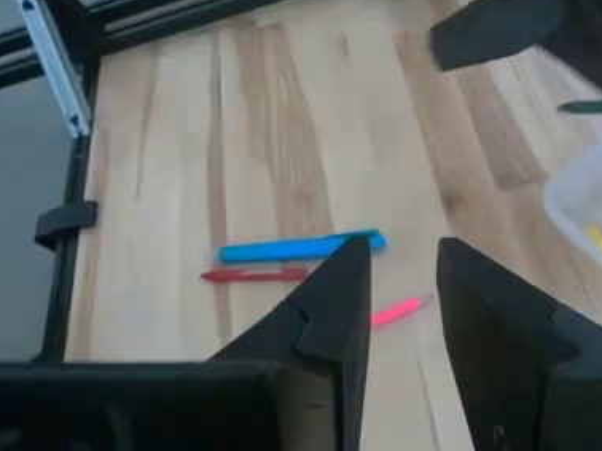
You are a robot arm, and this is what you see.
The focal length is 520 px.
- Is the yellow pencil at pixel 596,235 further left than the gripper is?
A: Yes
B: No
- B: No
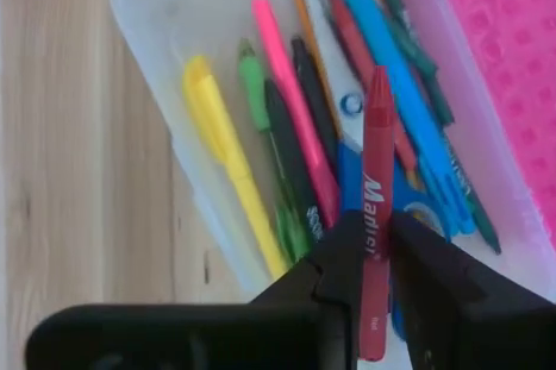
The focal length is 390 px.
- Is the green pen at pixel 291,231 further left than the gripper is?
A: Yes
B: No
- A: Yes
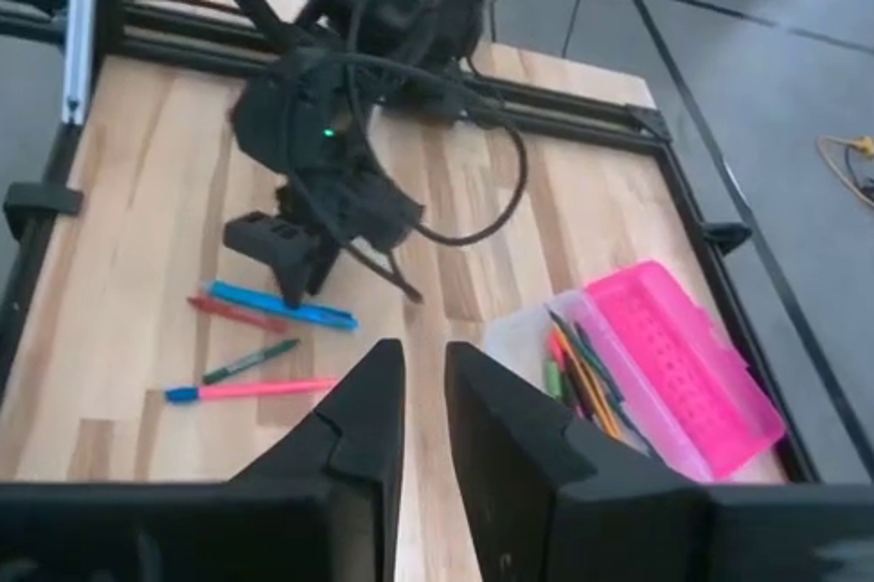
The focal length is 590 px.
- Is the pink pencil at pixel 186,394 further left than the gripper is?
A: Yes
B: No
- A: Yes
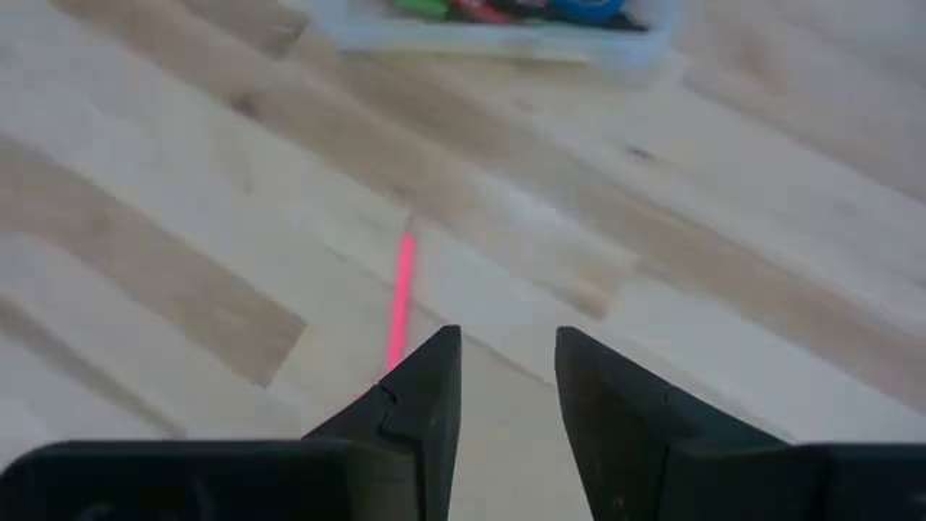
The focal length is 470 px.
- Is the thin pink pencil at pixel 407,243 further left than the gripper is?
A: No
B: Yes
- B: Yes
